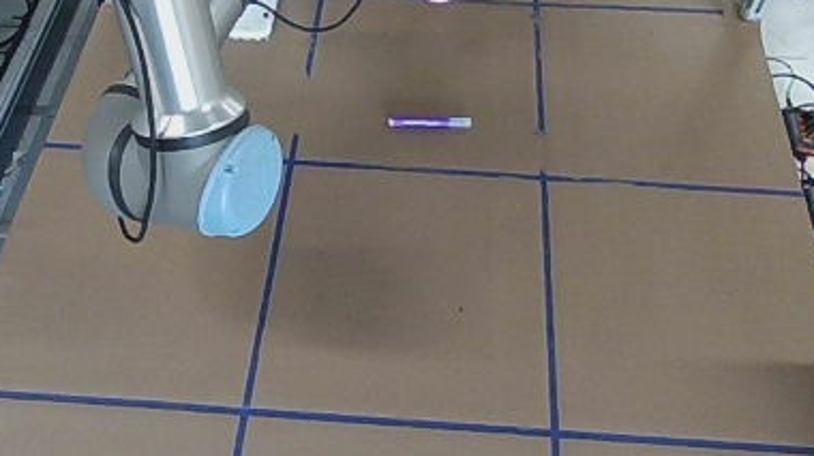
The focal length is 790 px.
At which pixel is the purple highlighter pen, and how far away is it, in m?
(399, 120), 1.290 m
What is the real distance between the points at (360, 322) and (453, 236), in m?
0.19
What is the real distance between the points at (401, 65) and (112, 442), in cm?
74.9
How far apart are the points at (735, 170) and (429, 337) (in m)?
0.57
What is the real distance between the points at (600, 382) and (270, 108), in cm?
67.4
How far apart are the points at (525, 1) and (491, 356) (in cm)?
71.2
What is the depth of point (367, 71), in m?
1.37
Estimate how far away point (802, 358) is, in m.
1.06
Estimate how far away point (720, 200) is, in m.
1.22
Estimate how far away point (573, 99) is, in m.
1.33
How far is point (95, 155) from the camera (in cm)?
82.7
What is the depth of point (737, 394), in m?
1.04
